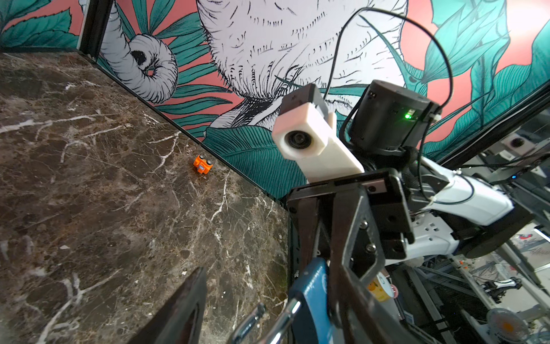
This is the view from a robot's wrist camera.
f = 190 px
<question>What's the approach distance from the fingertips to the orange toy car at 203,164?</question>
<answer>38 centimeters.</answer>
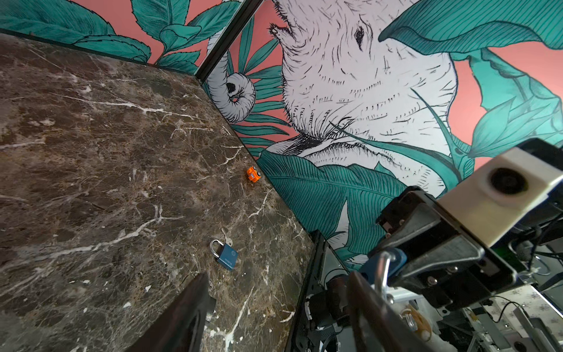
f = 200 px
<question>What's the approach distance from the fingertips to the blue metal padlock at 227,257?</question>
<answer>21 centimeters.</answer>
